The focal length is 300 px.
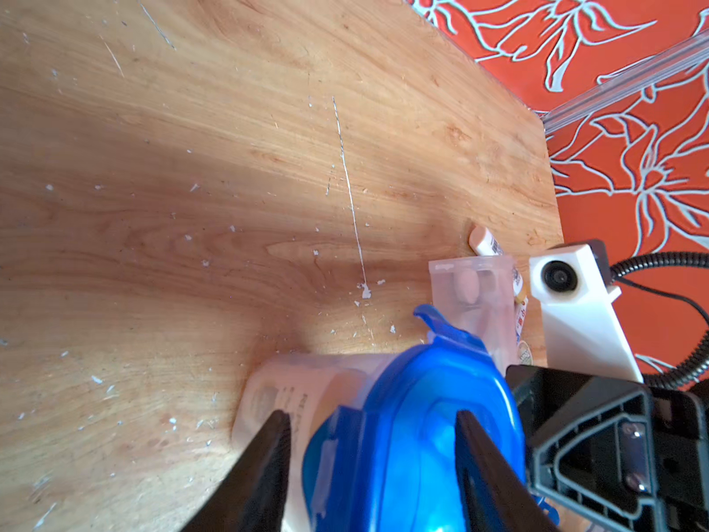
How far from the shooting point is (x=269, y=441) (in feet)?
0.272

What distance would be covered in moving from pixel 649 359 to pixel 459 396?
71.4 cm

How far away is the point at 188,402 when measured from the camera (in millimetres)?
178

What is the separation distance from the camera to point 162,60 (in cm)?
19.5

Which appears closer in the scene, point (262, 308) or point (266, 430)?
point (266, 430)

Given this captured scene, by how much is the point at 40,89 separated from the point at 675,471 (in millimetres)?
360

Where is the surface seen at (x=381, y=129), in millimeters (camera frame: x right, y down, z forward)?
(29, -134, 305)

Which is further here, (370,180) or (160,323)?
(370,180)

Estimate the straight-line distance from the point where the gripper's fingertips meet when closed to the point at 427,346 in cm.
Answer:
3.2

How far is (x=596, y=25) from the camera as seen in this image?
0.466 meters

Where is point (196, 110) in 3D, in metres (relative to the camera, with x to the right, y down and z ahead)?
(-0.104, -0.097, 0.203)

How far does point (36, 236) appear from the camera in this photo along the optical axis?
0.501ft

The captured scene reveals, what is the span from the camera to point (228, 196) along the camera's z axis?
8.15 inches

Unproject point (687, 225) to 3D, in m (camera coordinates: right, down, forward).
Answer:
(0.627, -0.071, 0.511)

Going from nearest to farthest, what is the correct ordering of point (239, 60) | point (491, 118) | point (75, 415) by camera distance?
point (75, 415) → point (239, 60) → point (491, 118)

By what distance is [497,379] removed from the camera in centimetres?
12.3

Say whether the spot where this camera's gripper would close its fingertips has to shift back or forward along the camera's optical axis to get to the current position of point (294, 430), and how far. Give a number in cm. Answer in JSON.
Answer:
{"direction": "forward", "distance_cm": 3.2}

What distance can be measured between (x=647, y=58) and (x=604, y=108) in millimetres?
102

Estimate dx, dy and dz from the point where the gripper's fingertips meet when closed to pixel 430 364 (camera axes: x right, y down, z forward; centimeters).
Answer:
(2.0, -1.5, 1.0)

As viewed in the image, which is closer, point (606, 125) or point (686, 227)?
point (686, 227)

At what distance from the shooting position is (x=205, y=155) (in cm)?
20.2

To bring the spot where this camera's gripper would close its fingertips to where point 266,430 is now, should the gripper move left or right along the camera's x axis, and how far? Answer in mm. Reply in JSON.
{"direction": "left", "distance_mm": 32}

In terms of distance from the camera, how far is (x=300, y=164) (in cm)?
24.3

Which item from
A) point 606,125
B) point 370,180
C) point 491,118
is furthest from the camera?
point 606,125

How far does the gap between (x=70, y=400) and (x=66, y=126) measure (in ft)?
0.423

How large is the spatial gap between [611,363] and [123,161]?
305 mm

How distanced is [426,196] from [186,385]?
272mm
